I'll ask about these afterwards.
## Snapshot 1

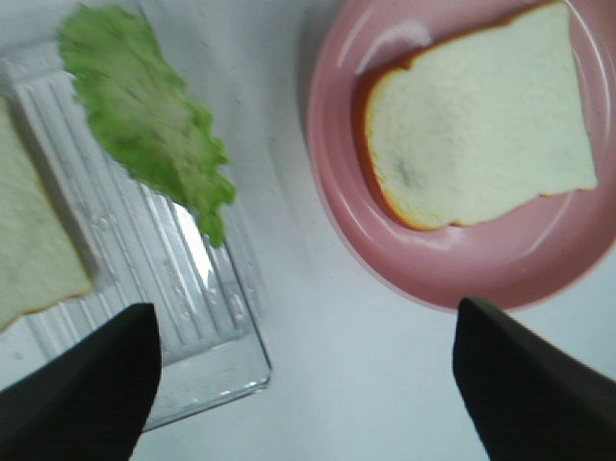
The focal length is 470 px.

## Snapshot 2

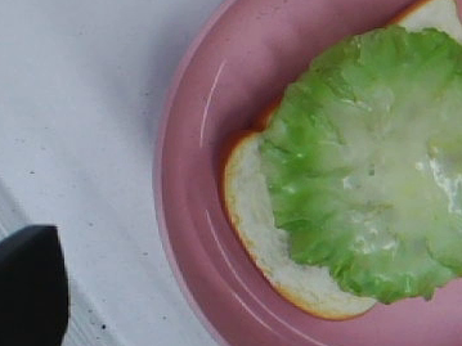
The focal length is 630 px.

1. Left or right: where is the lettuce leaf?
Right.
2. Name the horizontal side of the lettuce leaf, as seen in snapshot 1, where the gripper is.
Right.
